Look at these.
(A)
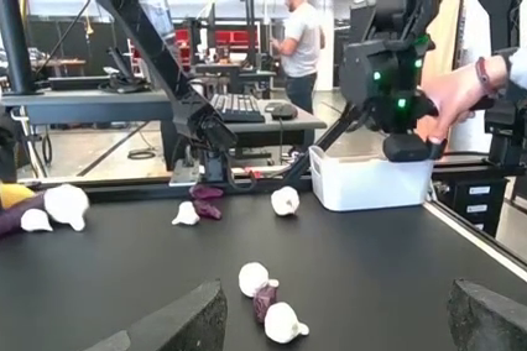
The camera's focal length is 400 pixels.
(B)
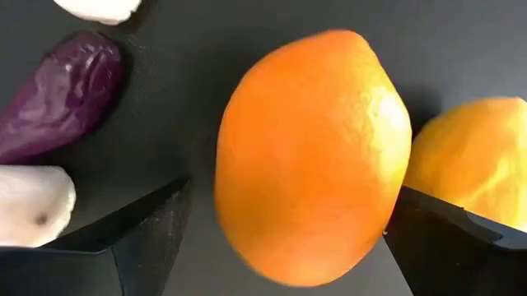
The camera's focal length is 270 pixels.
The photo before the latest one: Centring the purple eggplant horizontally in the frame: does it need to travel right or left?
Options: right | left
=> right
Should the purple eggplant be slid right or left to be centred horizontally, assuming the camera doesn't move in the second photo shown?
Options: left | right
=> right
